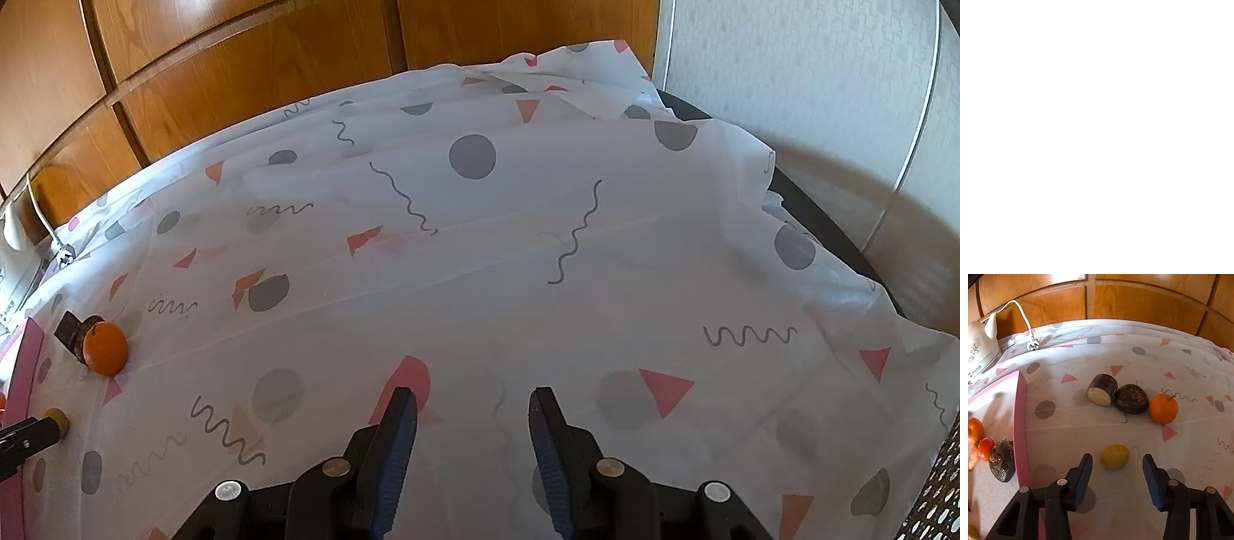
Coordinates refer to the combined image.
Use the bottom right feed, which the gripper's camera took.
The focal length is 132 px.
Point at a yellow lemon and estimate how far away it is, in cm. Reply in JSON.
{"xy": [1115, 456], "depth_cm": 12.1}
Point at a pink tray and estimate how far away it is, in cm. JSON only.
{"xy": [1020, 427], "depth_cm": 12.6}
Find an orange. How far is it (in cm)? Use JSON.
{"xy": [1164, 408], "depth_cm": 14.8}
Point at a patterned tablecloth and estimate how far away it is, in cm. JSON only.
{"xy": [1193, 423], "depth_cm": 17.7}
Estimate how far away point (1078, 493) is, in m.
0.07
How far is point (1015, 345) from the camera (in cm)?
26.2
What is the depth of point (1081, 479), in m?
0.08
